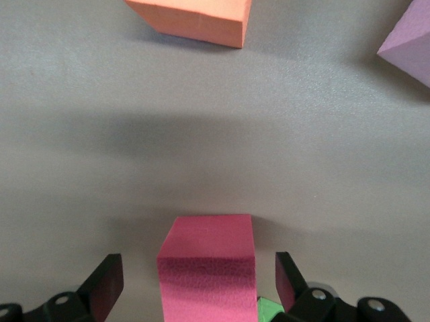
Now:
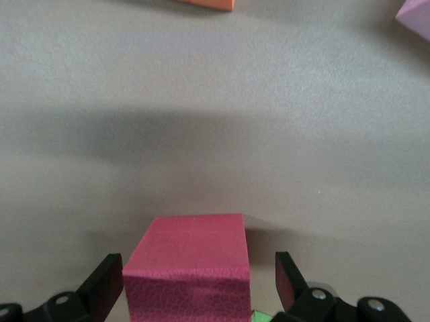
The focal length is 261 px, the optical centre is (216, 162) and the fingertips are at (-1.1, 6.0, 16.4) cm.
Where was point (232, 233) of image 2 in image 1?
[242, 231]
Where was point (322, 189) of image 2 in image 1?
[318, 194]
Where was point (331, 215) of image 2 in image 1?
[326, 215]
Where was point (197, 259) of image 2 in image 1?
[214, 250]
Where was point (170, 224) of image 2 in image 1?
[190, 222]
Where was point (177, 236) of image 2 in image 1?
[196, 231]
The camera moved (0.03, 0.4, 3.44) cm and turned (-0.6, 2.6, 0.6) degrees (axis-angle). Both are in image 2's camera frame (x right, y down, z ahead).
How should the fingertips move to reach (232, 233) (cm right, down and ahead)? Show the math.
Match in image 1: (242, 231)
Lens distortion: small
Without the rotation = (242, 231) rotated by (0.6, -2.6, -0.6) degrees = (231, 228)
Parallax in y = 228 - 233 = -5 px, too small to triangulate
Depth by eye ≈ 14.6 cm
Right of the camera = (x - centre x) · depth / focal length = (232 - 216) · 14.6 / 261 = 0.9 cm
Down from the camera = (y - centre y) · depth / focal length = (233 - 162) · 14.6 / 261 = 4.0 cm
Offset = (right, down, depth) - fingertips = (0.9, 4.0, 14.6) - (-1.1, 6.0, 16.4) = (2.0, -2.0, -1.8) cm
Would the fingertips close on that exact spot? no
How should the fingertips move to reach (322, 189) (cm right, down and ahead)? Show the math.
Match in image 1: (318, 194)
Lens distortion: small
Without the rotation = (318, 194) rotated by (0.6, -2.6, -0.6) degrees = (305, 190)
Parallax in x = 305 - 322 = -17 px
Pixels from centre = 305 - 216 = 89 px
Depth = (focal length · move right - pixels from centre · move ahead) / parallax = (261 · 0.03 - 89 · 3.44) / (-17) = (7.83 - 306.16) / (-17) = -298.33 / (-17) = 17.5 cm
Right of the camera = (x - centre x) · depth / focal length = (322 - 216) · 17.5 / 261 = 7.1 cm
Down from the camera = (y - centre y) · depth / focal length = (189 - 162) · 17.5 / 261 = 1.8 cm
Offset = (right, down, depth) - fingertips = (7.1, 1.8, 17.5) - (-1.1, 6.0, 16.4) = (8.2, -4.2, 1.1) cm
Would the fingertips close on that exact spot? no
